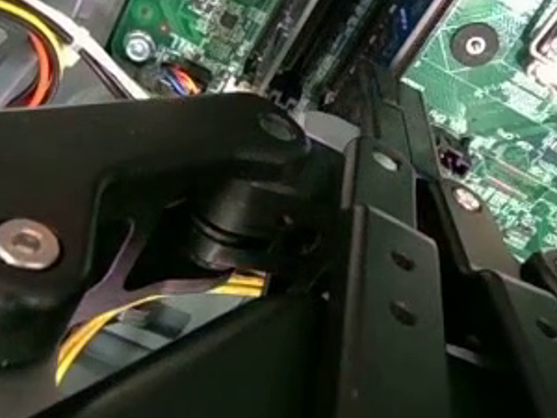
the surface at column 381, row 10 camera range = 0.173 metres
the surface at column 455, row 171 distance from lens = 0.197 metres
measured depth of the surface at column 78, row 75 = 0.206 metres
the surface at column 385, row 313 observed depth = 0.084 metres
the surface at column 49, row 171 depth from viewpoint = 0.087 metres
which nearer the surface at column 116, row 227 vs the surface at column 145, row 17 = The surface at column 116, row 227
